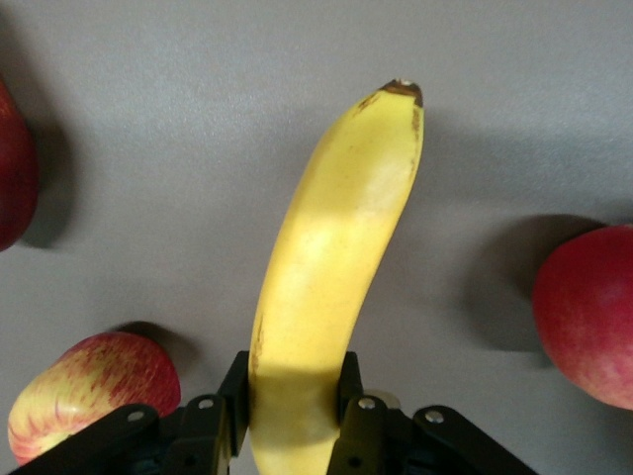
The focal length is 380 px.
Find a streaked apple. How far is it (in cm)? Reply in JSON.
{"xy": [93, 391], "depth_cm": 17.1}
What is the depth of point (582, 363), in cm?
15.3
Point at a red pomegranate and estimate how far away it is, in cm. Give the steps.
Location: (588, 311)
Endpoints: (582, 235), (582, 388)
Size in pixels = 388 - 235 = 153 px
True size ≈ 6.5 cm
Distance = focal length × true size / size in pixels = 380 × 6.5 / 153 = 16.1 cm
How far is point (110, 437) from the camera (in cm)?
9.9
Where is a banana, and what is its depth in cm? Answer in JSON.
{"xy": [335, 237], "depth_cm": 12.3}
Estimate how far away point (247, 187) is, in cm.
19.8
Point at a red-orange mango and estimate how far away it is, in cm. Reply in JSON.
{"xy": [11, 169], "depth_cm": 17.0}
